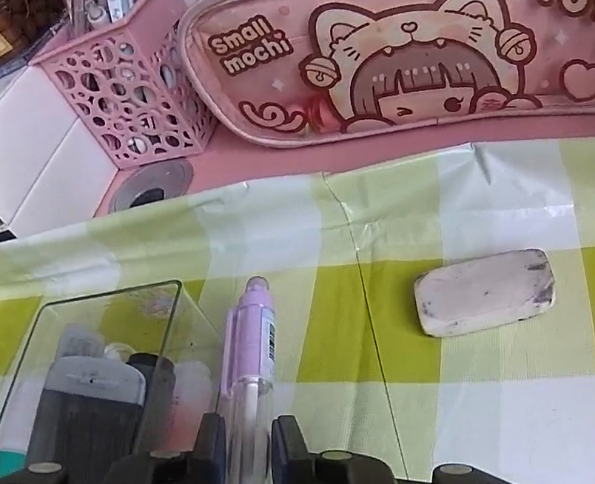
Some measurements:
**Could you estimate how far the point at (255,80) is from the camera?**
roughly 0.256m

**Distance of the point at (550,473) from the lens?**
roughly 0.143m

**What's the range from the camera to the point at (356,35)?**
roughly 0.225m

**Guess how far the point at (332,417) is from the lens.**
roughly 0.183m

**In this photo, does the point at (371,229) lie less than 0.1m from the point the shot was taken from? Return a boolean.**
false

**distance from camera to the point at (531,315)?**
roughly 0.180m

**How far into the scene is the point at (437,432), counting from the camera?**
roughly 0.165m

